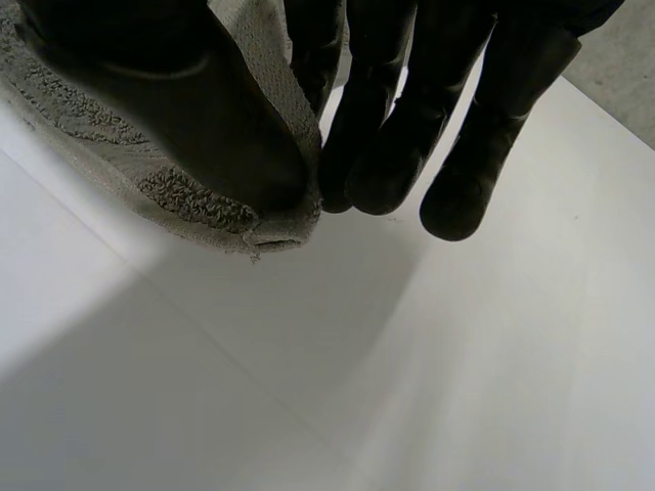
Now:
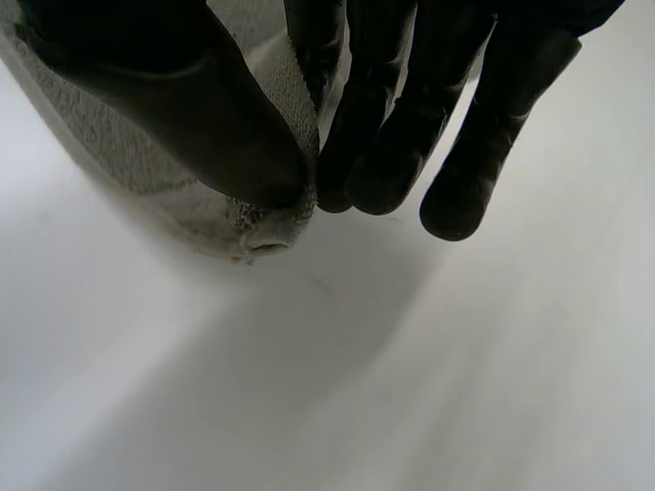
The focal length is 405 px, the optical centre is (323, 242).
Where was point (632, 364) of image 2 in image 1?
out of view
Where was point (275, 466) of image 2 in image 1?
out of view
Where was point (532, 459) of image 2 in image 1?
out of view
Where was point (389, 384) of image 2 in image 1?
out of view
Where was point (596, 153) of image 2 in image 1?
[530, 272]
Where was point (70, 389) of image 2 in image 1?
out of view
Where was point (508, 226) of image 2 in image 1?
[414, 449]
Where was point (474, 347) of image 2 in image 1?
out of view
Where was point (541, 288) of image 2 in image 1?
out of view
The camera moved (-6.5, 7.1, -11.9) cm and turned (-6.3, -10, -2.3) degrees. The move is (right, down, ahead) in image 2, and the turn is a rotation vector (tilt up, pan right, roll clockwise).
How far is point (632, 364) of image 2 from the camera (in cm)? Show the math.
In image 1: out of view, so can't triangulate
Depth ≈ 24.4 cm
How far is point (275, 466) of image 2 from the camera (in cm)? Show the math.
In image 1: out of view, so can't triangulate
Depth ≈ 17.4 cm
